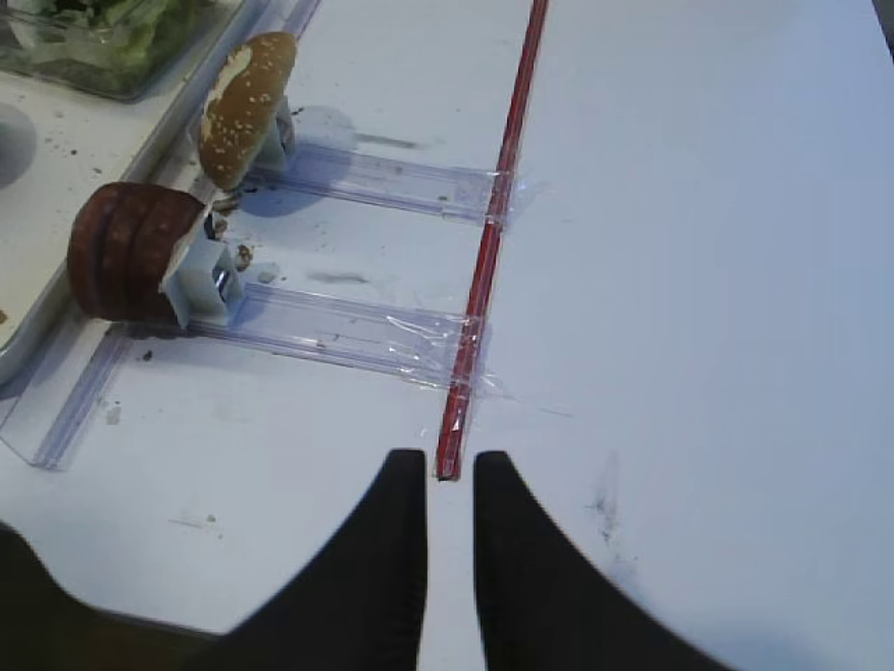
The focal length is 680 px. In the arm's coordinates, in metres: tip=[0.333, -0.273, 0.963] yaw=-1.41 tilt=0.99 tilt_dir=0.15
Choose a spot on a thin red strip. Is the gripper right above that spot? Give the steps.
Thin red strip: at (492, 231)
Spot straight below the gripper: (439, 661)
Gap right in the image ≈ 0.028 m
Gap up in the image ≈ 0.217 m
Image right, in the arm's axes = (cos(yaw), sin(yaw)) = (cos(-1.41), sin(-1.41)) = (0.160, -0.987)
Image up, in the arm's axes = (-sin(yaw), cos(yaw)) = (0.987, 0.160)
Move = gap right × image right + gap up × image up = 0.028 × (0.160, -0.987) + 0.217 × (0.987, 0.160) = (0.219, 0.007) m
Target = tip + move = (0.333, -0.273) + (0.219, 0.007) = (0.552, -0.266) m
Distance to move = √(0.219² + 0.007²) = 0.219 m
Lined up (within 0.02 m)? 0.219 ≥ 0.02, so no
